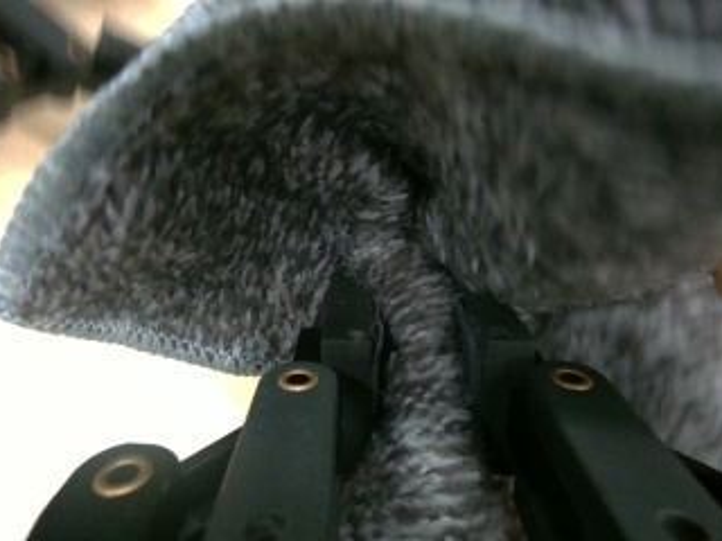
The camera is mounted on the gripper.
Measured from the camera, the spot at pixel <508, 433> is seventy-five millimetres away.
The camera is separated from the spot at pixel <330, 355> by seventy-six millimetres.
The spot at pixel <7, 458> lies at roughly one hundred forty-one millimetres from the camera.
